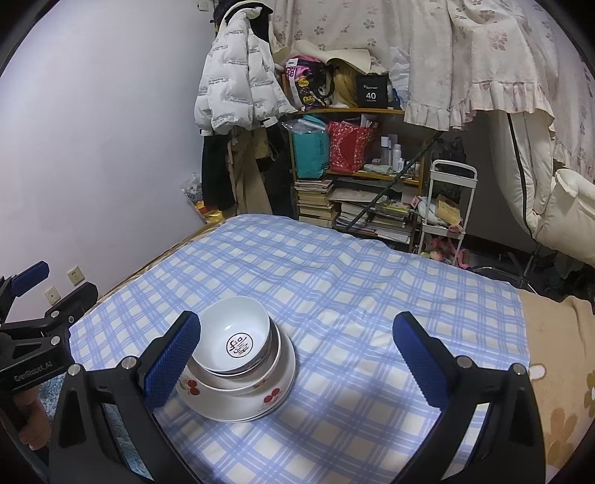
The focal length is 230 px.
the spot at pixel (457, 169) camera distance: 661 mm.
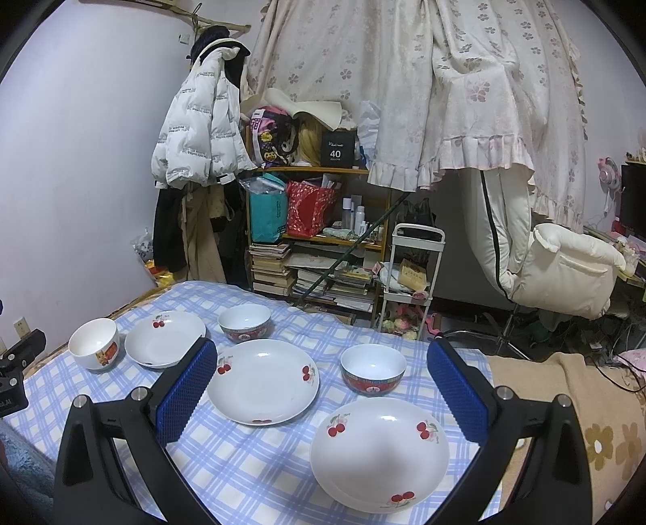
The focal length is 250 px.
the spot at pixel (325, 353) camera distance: 468 mm.
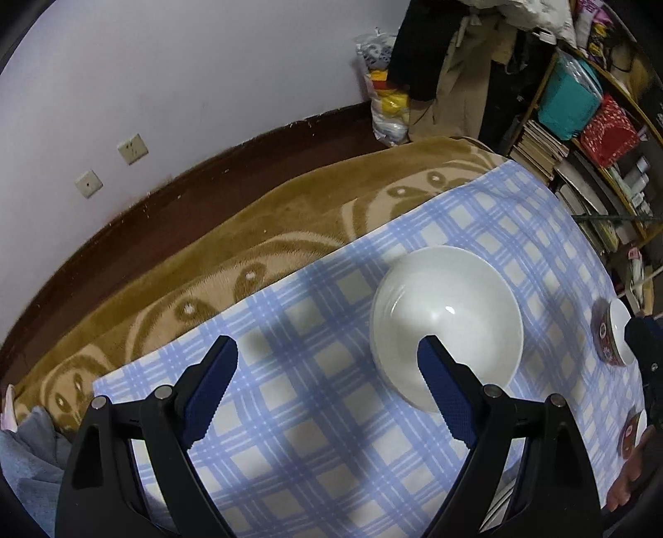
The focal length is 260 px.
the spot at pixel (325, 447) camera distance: 176 mm.
